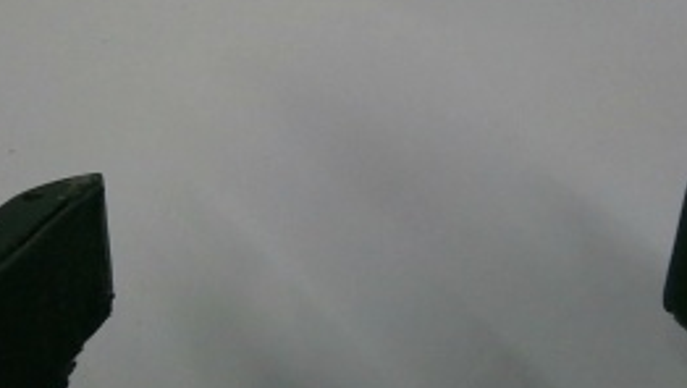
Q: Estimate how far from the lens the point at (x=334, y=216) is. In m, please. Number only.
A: 0.147
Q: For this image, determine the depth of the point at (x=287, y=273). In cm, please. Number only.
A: 13.9
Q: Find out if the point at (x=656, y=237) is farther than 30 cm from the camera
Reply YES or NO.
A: NO
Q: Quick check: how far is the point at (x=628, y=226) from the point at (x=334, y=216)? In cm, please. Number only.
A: 7.2
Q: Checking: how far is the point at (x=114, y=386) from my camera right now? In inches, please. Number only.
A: 5.0
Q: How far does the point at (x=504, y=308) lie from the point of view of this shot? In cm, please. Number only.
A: 13.2
